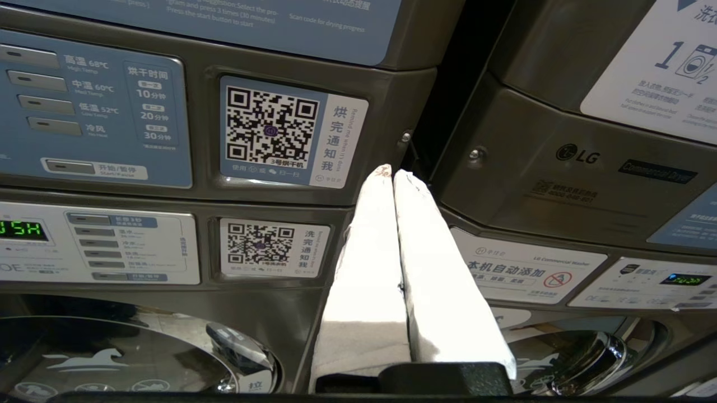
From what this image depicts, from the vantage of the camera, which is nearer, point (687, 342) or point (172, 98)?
point (172, 98)

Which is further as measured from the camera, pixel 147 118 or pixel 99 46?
pixel 147 118

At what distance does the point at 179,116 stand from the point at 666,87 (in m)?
0.34

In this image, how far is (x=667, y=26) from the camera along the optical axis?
23.3 cm

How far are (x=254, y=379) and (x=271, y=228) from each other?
1.225ft

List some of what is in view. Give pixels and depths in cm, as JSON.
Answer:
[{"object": "QR label", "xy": [271, 131], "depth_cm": 26.5}]

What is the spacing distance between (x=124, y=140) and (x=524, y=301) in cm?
46.2

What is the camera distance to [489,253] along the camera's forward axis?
0.40 meters

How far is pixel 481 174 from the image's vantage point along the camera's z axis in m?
0.34

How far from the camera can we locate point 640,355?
71.6 centimetres

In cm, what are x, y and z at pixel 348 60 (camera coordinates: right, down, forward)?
(-0.8, -9.2, 23.4)

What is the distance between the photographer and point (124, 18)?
0.20 metres

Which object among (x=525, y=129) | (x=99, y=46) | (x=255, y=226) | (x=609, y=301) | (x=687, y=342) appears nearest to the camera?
(x=99, y=46)

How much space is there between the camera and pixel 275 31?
0.21m

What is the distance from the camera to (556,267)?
16.63 inches

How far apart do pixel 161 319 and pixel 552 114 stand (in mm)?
466

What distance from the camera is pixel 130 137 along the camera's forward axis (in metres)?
0.25

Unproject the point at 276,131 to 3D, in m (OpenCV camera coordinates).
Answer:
(-0.060, -0.054, 0.266)
